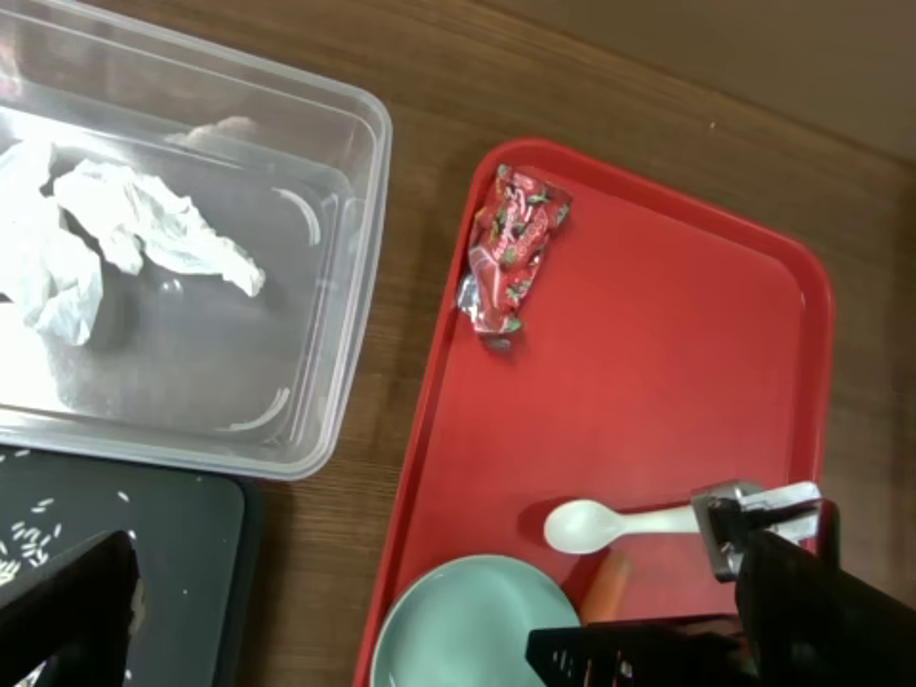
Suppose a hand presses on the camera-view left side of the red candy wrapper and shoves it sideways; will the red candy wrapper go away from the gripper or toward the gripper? away from the gripper
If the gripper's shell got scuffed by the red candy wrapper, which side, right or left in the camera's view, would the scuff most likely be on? right
